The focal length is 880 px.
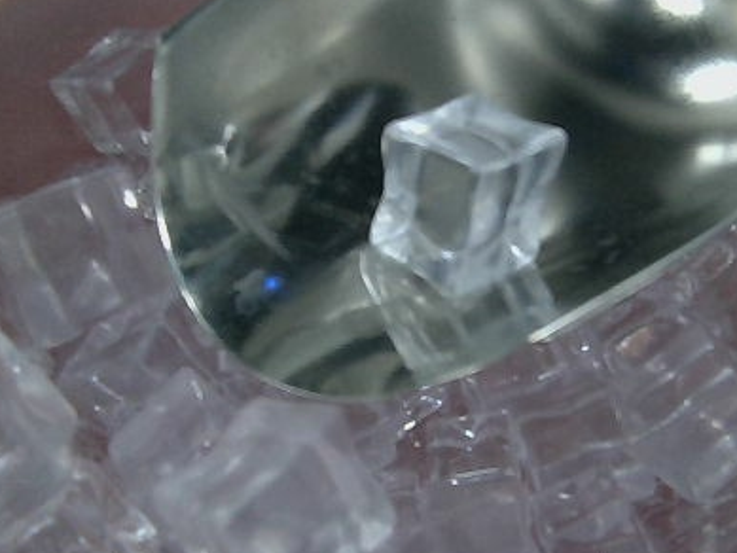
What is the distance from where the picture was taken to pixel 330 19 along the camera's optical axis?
0.598ft

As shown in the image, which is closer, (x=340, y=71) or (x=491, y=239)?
(x=491, y=239)

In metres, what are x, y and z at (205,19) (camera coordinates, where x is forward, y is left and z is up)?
(0.192, 0.035, 0.055)

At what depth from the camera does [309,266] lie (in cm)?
16.0

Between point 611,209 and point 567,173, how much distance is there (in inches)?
0.43

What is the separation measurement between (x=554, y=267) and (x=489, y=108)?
0.033m

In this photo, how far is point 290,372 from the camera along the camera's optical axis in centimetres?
14.9

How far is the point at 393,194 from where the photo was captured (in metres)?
0.161

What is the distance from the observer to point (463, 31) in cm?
18.1

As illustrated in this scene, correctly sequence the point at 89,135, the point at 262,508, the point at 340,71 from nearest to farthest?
the point at 262,508 → the point at 340,71 → the point at 89,135

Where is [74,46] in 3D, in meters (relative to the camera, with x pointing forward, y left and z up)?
(0.209, 0.068, 0.053)

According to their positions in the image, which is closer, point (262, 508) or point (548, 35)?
point (262, 508)

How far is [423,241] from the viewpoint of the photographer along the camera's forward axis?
0.158 meters

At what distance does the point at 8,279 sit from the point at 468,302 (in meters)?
0.088

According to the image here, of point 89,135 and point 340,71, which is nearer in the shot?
point 340,71

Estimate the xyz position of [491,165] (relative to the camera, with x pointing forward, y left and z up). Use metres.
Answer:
(0.150, -0.021, 0.019)

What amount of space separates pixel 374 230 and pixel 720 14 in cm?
8.6

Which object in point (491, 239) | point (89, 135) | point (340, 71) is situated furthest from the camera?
point (89, 135)

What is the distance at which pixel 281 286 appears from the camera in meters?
0.158

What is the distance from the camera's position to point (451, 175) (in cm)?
15.3

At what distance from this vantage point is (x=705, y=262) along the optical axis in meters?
0.201

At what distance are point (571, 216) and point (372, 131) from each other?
42 millimetres
